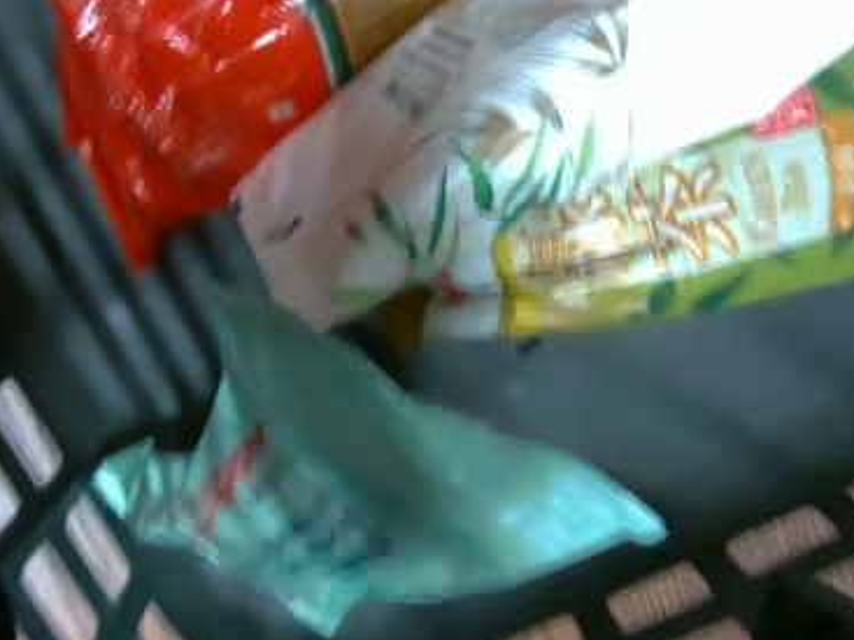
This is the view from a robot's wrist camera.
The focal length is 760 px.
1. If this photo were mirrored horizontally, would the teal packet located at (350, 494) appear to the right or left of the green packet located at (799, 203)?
Right
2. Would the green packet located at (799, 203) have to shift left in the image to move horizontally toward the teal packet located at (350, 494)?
Yes
